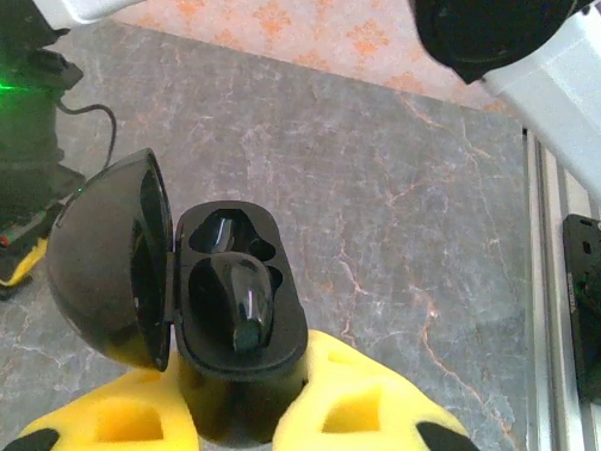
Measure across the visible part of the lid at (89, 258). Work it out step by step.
Physical size ≈ 1.8 cm
Endpoints: (46, 257), (166, 260)
Size in the image = √((166 − 46)² + (260 − 257)²) = 120 px
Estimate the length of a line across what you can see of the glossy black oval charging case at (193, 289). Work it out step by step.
Physical size ≈ 4.6 cm
Endpoints: (75, 194), (304, 379)
Size in the image = √((304 − 75)² + (379 − 194)²) = 294 px
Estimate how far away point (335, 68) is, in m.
0.711
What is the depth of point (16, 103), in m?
0.293
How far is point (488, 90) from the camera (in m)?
0.240
